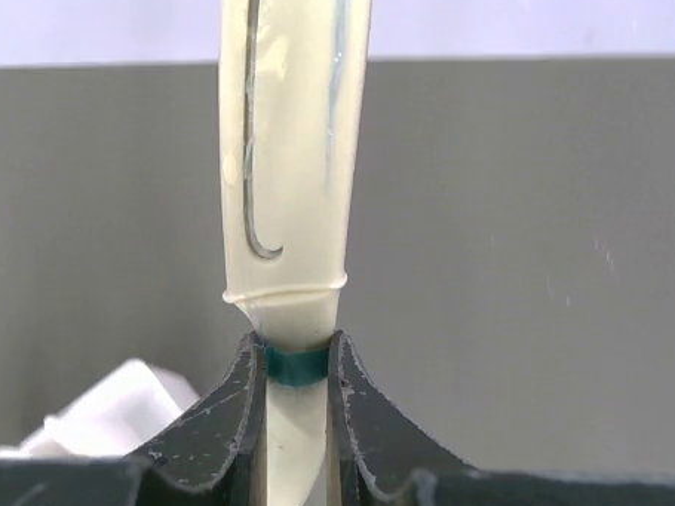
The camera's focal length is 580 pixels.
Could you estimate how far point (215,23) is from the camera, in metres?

0.397 m

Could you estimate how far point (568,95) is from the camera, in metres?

0.455 m

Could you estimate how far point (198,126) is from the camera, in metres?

0.432 m

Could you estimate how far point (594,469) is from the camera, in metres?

0.394 m

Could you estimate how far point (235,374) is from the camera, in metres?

0.113 m

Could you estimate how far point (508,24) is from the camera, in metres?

0.420 m

